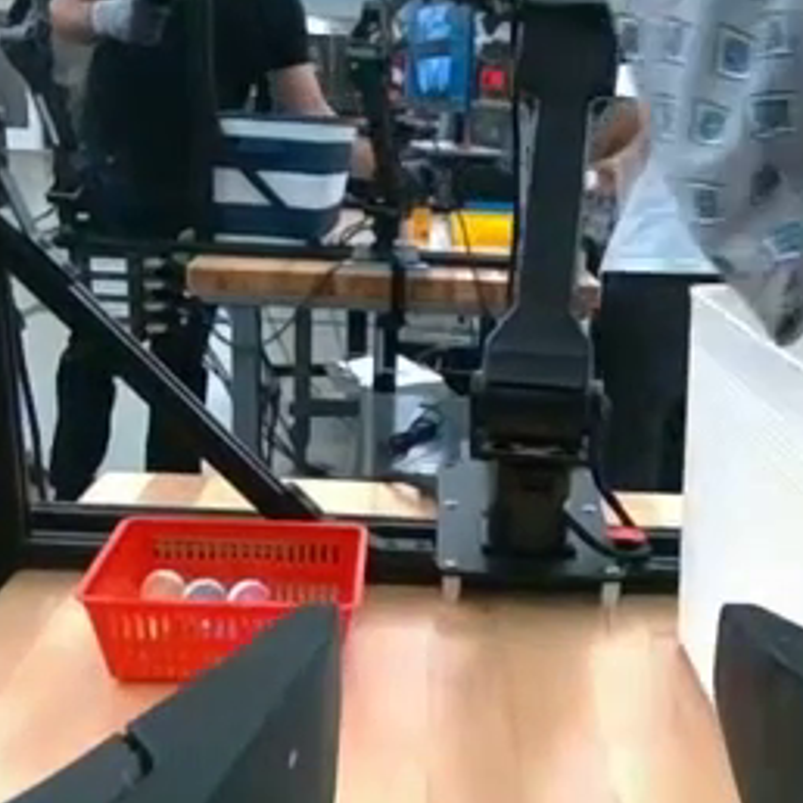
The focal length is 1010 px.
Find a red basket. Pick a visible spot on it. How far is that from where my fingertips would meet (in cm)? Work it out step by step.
Where the fingertips would meet: pixel (544, 650), depth ≈ 10.9 cm
Red basket: pixel (163, 636), depth ≈ 54.4 cm
Forward = object depth - fingertip depth = 54.4 - 10.9 = 43.5 cm
Right of the fingertips ≈ -16.3 cm
Down from the fingertips ≈ 6.7 cm
Straight-line distance = √(forward² + right² + down²) = √(43.5² + (-16.3)² + 6.7²) = 46.9 cm
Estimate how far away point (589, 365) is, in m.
0.655
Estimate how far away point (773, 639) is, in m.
0.094
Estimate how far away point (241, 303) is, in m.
1.916
